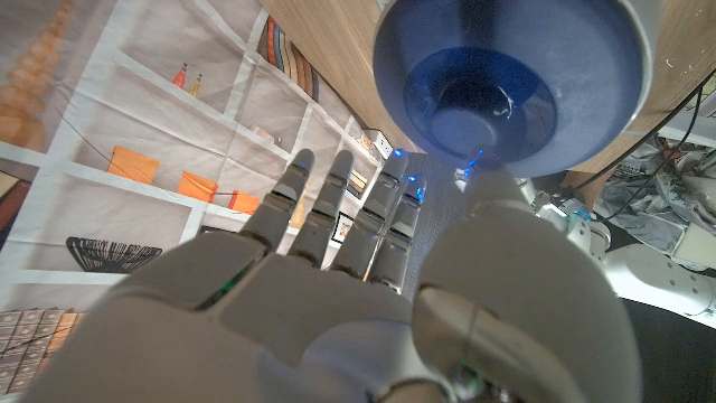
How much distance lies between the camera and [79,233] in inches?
14.15

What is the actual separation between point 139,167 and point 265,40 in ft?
1.14

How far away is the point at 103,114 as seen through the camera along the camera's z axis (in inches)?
14.15

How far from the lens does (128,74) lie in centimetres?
37.4

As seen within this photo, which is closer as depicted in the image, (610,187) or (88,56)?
(88,56)

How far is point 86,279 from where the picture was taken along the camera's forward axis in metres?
0.37

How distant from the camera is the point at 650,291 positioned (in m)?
0.46

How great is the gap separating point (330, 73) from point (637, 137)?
0.71 metres

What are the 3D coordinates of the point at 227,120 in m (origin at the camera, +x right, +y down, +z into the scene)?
(-0.267, -0.165, 0.497)

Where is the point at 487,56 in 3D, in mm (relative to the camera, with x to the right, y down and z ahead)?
(66, -75, 133)

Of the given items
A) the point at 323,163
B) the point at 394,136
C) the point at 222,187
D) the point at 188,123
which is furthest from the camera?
the point at 394,136

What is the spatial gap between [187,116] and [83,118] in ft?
0.42

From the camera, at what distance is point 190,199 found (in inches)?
18.37

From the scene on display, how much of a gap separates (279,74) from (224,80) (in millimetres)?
131

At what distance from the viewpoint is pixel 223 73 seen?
1.577 feet

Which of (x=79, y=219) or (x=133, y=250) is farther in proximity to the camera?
(x=133, y=250)

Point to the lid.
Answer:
(515, 77)

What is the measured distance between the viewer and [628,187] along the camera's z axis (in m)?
1.45
